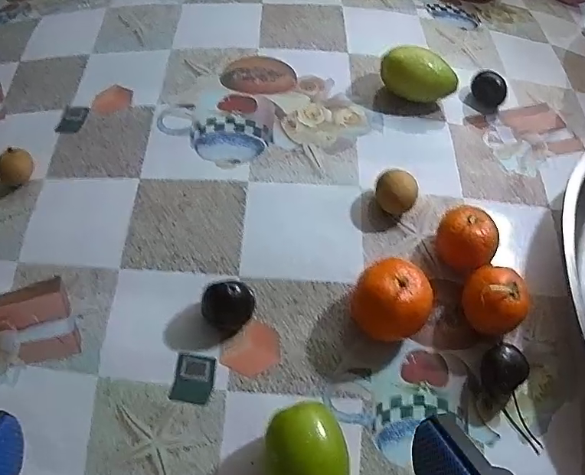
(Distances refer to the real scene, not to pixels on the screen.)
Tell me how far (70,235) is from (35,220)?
3.0 centimetres

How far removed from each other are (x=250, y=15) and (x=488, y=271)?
0.897 feet

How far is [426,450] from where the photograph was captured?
0.103 m

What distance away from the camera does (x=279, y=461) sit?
17.8 centimetres

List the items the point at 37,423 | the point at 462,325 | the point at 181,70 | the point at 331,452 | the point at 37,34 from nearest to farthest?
the point at 331,452, the point at 37,423, the point at 462,325, the point at 181,70, the point at 37,34

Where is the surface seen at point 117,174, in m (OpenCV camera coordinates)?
(-0.109, -0.041, 0.280)

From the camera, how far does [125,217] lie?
0.266 metres

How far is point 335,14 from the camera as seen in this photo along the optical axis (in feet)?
1.192

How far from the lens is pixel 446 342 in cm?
23.9

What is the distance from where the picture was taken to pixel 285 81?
32.5 centimetres

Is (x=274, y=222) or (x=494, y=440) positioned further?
(x=274, y=222)

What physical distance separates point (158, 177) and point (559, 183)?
0.898 feet

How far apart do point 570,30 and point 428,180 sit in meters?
0.299

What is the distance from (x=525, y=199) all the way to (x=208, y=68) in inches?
9.43

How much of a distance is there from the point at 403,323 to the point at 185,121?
0.628 feet

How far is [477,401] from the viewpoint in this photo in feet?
0.734

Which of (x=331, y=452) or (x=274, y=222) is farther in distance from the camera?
(x=274, y=222)

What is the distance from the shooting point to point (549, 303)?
25.3 centimetres

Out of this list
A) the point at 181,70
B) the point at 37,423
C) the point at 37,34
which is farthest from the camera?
the point at 37,34

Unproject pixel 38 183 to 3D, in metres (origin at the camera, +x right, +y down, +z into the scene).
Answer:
(-0.165, -0.038, 0.276)

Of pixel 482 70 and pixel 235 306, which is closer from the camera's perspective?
pixel 235 306

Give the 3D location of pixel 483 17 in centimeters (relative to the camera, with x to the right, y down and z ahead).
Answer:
(18.5, -20.5, 38.2)

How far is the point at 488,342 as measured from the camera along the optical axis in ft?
0.787
